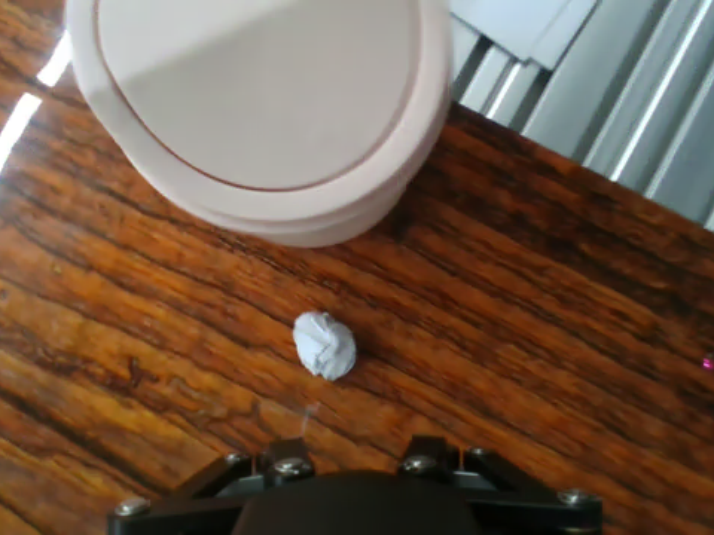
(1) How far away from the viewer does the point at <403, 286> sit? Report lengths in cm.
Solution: Roughly 37.8 cm from the viewpoint.
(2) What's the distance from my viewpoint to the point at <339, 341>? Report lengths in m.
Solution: Close to 0.346 m.
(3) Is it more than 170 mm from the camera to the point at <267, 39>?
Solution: Yes
